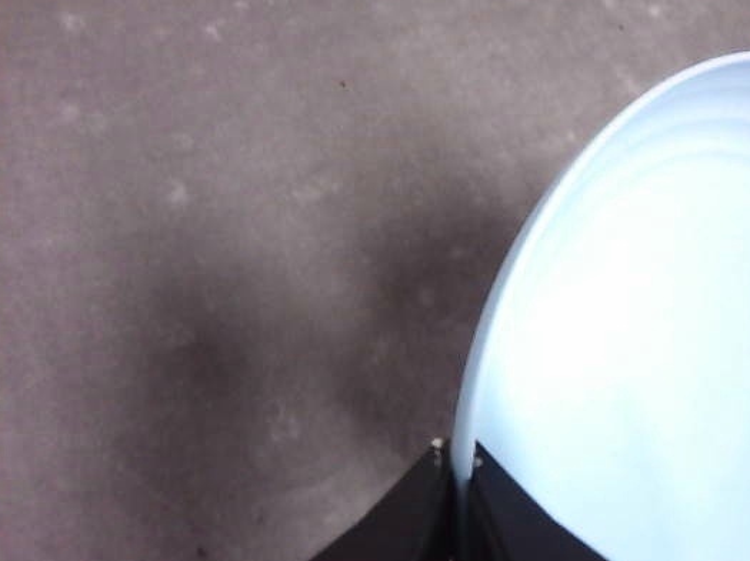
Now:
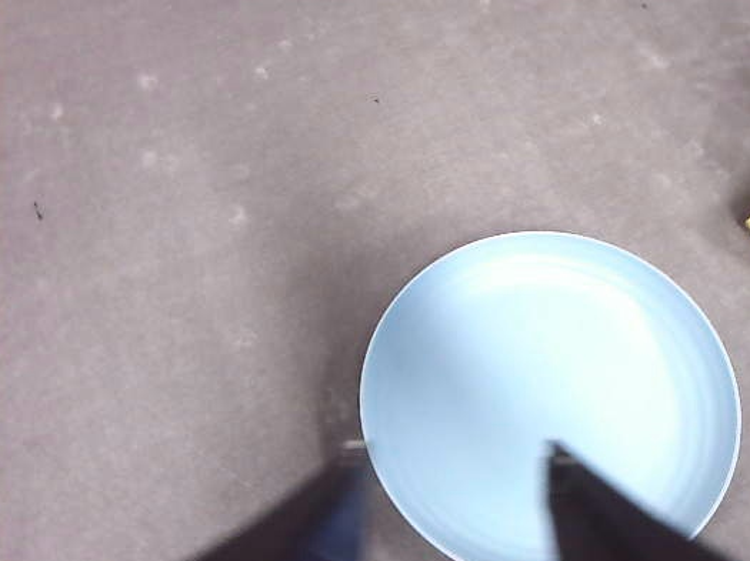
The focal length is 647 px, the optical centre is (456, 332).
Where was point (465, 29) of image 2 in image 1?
[441, 21]
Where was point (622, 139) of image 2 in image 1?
hidden
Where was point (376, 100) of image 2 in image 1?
[341, 84]
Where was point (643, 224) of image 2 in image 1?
hidden
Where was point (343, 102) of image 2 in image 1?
[306, 80]
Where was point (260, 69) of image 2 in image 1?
[211, 28]
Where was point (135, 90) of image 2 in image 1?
[56, 31]
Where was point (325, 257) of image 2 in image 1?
[279, 253]
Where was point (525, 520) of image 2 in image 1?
hidden
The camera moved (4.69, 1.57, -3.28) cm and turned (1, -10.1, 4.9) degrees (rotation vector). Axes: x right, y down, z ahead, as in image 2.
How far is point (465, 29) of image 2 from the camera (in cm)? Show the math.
Same point in image 1: (441, 21)
Lens distortion: small
With the camera's turn undone = (441, 21) rotated by (-1, 10.1, -4.9) degrees = (529, 30)
Parallax in x = 529 - 465 = 64 px
Pixels from centre = 529 - 456 = 73 px
Depth = (focal length · move right - pixels from centre · move ahead) / parallax = (647 · 4.69 - 73 · (-3.28)) / 64 = (3034.43 - (-239.44)) / 64 = 3273.87 / 64 = 51.2 cm
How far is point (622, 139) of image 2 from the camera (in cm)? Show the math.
Same point in image 1: hidden, so can't triangulate
Estimated depth ≈ 46.4 cm
